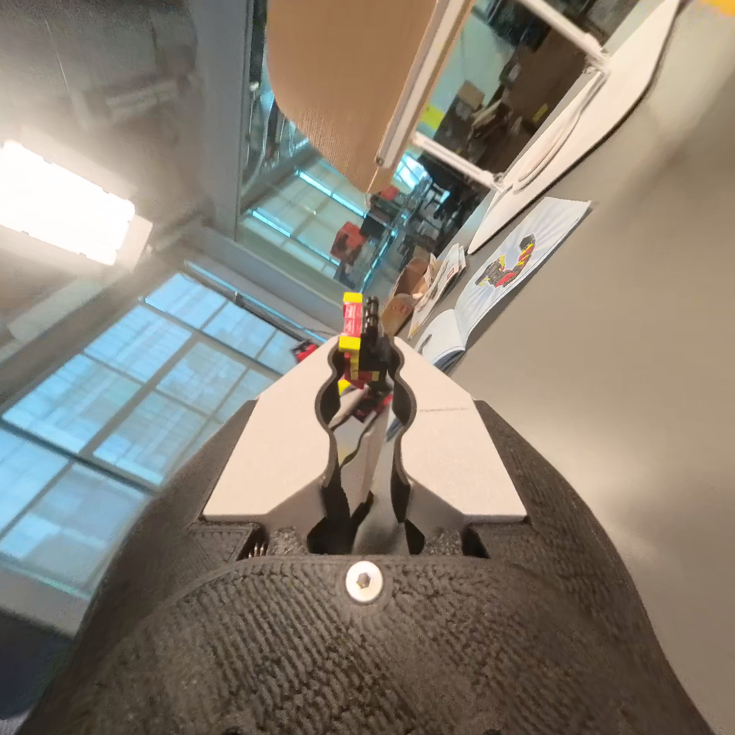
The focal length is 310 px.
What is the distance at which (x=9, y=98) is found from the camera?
1.539m

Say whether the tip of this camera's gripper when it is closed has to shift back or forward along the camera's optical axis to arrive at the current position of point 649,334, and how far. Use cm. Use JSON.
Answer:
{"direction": "back", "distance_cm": 3.0}

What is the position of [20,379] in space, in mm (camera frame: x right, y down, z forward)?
(-2894, 97, 2569)

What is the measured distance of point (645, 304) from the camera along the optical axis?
0.431ft

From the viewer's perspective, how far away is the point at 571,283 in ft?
0.610

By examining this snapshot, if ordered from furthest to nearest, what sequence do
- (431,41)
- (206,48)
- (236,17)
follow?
1. (206,48)
2. (236,17)
3. (431,41)

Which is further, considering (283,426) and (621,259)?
(621,259)

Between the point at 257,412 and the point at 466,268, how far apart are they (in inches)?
15.18

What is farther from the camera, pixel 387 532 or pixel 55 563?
pixel 55 563

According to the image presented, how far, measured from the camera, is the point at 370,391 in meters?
0.191

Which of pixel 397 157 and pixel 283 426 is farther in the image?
pixel 397 157

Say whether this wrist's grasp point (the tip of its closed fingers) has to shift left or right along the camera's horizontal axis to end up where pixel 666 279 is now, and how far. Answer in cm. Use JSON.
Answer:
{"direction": "right", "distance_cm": 12.5}

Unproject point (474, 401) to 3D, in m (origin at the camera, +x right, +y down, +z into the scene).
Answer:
(0.033, 0.011, 0.095)

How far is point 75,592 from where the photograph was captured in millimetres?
2160

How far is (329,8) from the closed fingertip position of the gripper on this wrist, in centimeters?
41.6

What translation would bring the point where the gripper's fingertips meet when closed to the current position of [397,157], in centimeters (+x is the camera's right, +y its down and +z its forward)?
(3.8, -25.1, 23.6)

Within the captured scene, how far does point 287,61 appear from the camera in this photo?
404 millimetres

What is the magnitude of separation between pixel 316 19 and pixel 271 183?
5.285 meters

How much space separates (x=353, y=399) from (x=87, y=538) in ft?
10.643

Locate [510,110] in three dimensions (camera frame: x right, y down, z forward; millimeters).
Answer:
(1033, -1853, 2223)

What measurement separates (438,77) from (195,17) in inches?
127.07

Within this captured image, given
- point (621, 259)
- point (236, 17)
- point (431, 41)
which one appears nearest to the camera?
point (621, 259)

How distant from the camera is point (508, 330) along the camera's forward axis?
0.225 m

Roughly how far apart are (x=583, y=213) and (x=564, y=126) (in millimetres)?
184

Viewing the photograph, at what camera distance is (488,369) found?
0.726 ft

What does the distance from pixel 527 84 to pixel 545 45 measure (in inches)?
7.12

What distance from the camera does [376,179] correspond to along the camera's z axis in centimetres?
42.6
